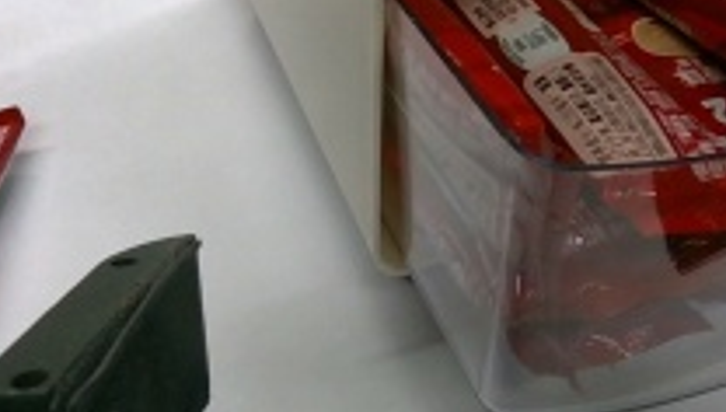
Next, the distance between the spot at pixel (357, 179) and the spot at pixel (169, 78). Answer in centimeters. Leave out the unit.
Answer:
10.7
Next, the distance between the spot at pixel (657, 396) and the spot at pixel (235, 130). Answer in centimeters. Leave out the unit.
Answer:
13.1
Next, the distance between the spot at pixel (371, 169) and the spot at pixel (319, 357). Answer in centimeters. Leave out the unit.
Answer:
4.8
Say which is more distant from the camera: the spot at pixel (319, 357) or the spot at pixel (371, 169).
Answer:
spot at pixel (319, 357)
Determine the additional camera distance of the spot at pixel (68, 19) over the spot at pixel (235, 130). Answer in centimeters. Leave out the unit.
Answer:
4.3
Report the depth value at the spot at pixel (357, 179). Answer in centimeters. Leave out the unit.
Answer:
14.9
